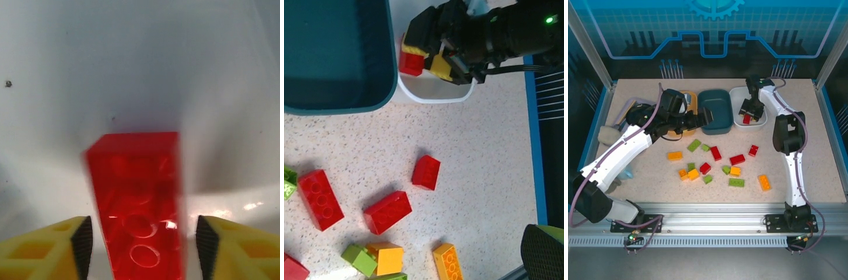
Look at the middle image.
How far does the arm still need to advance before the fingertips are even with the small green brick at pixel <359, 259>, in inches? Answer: 5.7
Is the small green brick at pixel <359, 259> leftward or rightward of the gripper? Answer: left
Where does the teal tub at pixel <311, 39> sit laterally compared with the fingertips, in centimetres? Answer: left 10.7
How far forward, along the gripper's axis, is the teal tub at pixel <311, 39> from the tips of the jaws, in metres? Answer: 0.277
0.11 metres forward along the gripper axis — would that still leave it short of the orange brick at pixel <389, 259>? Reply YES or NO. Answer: YES.
